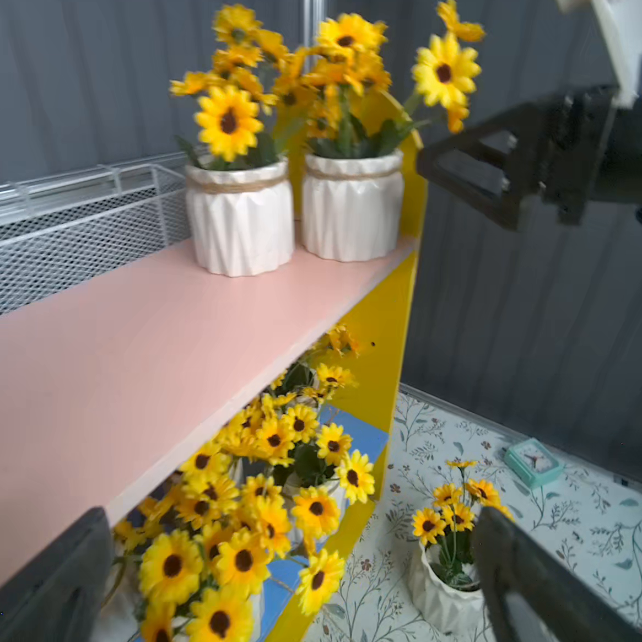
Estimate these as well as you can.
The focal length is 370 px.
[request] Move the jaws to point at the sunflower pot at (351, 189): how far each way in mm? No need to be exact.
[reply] Right 49 millimeters, then up 37 millimeters.
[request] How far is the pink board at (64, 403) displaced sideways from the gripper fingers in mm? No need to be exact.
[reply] Left 121 millimeters.
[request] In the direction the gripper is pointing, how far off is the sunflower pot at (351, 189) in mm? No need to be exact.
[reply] 249 millimeters.
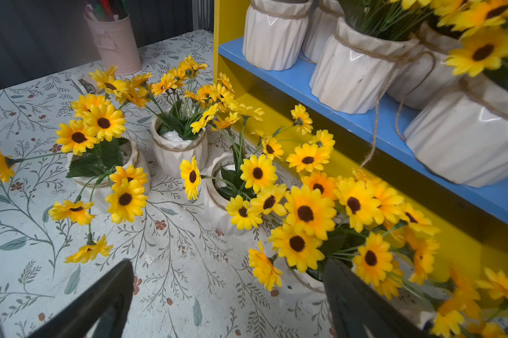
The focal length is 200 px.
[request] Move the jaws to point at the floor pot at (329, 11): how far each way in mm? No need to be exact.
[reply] Right 145 millimeters, then up 143 millimeters.
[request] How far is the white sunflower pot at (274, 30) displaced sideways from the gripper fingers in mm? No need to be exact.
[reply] Right 56 millimeters.
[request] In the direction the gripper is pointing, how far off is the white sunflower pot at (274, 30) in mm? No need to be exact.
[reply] 256 millimeters.
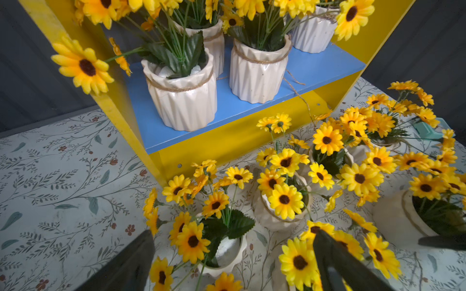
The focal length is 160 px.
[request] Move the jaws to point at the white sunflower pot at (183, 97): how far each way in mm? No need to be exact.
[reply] Left 58 millimeters, then up 48 millimeters.
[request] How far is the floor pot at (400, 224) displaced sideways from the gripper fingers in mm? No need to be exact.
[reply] Right 289 millimeters.
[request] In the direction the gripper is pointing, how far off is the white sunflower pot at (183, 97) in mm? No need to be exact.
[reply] 132 millimeters.
